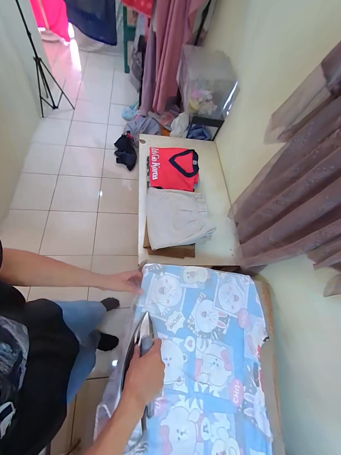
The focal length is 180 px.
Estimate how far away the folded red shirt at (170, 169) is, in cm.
89.4
